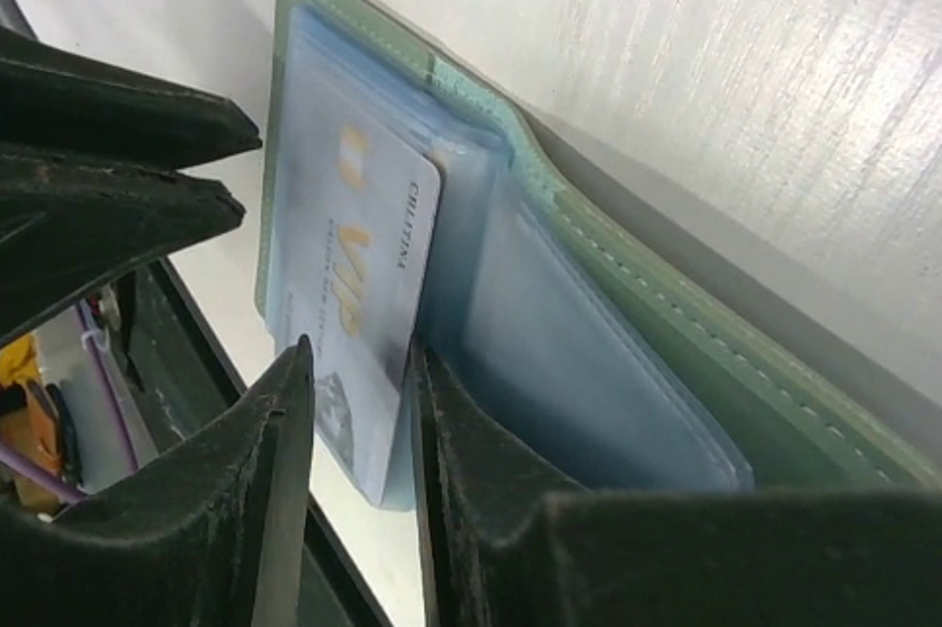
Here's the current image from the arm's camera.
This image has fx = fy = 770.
Side offset from my fingertips to the green cover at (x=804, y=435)?
0.056 m right

From where this photo was taken, how far away is the green cover?
0.092 m

